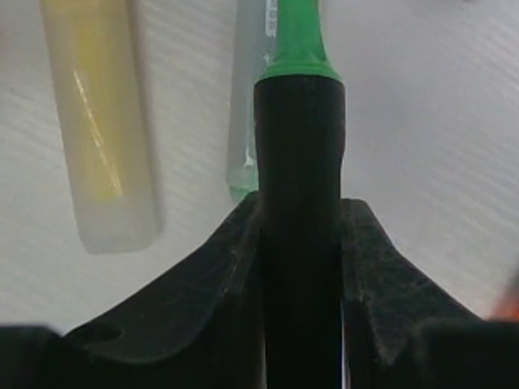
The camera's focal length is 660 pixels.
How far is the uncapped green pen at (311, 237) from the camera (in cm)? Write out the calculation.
True span ~ 1.5 cm
Opposite edges: (262, 237), (341, 237)
Span in the image = 341 - 262 = 79 px
Depth = focal length * true span / span in the image = 660 * 1.5 / 79 = 12.5 cm
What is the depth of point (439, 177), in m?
0.21
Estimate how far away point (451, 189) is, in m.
0.21
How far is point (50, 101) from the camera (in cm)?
19.8
